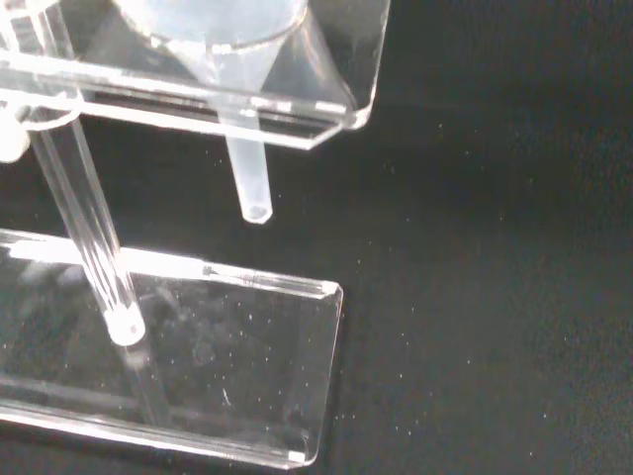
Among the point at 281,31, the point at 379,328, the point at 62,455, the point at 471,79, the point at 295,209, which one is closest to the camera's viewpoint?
the point at 281,31

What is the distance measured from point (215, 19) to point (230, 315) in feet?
0.662

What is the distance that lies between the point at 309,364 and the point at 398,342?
4.8 cm

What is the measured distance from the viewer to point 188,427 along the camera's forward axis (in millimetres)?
274

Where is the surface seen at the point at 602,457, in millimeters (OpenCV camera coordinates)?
(129, 100, 278)

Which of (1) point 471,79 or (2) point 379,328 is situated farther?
(1) point 471,79

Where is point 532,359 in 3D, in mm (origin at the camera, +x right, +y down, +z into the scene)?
(108, 62, 309)

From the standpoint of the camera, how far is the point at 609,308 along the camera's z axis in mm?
331

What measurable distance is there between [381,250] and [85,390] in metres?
0.170

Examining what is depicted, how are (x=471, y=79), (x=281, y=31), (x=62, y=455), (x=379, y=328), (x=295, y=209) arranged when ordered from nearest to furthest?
(x=281, y=31), (x=62, y=455), (x=379, y=328), (x=295, y=209), (x=471, y=79)

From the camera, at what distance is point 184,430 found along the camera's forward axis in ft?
0.896

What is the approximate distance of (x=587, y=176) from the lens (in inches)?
15.59

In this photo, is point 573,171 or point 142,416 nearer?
point 142,416

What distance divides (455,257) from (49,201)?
0.782ft

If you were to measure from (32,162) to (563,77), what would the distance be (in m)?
0.380

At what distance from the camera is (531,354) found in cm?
31.0

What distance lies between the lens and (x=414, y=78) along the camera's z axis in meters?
0.452

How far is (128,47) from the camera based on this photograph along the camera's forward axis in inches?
5.67

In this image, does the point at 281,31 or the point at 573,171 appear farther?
the point at 573,171

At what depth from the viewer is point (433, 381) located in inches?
11.71

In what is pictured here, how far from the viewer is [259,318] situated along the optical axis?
0.312 m

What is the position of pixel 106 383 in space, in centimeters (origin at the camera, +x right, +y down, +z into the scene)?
(-10.0, 6.8, 28.5)

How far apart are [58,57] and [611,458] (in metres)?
0.277
